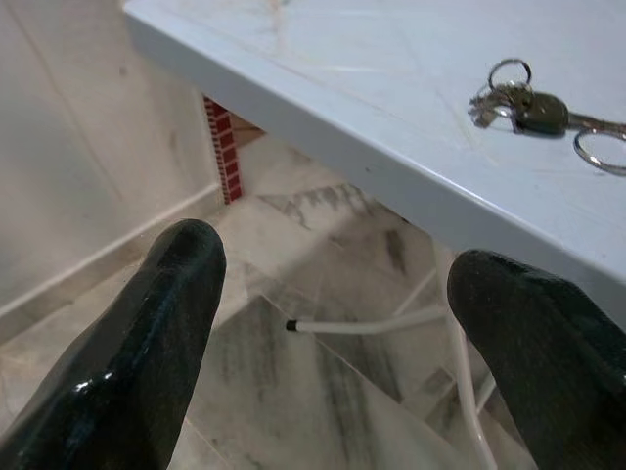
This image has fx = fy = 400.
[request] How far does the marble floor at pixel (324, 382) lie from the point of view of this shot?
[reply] 34.2 inches
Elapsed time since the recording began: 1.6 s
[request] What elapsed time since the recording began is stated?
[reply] 1.6 seconds
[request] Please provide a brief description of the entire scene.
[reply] Two dark, glossy gripper fingers extend into view beside the edge of a white surface, on which a set of keys with metal rings rests. Below the surface, white tubes, one of them with a black tip, are visible above a marble-patterned floor. A pale wall and a red patterned strip appear on the left.
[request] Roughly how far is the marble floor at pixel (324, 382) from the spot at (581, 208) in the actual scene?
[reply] 29.7 inches
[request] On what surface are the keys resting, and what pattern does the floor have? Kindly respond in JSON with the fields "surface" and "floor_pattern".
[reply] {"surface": "white tabletop", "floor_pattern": "marble"}
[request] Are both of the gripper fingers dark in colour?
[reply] Yes, both gripper fingers are dark in colour.
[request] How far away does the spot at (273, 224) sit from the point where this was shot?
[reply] 44.3 inches
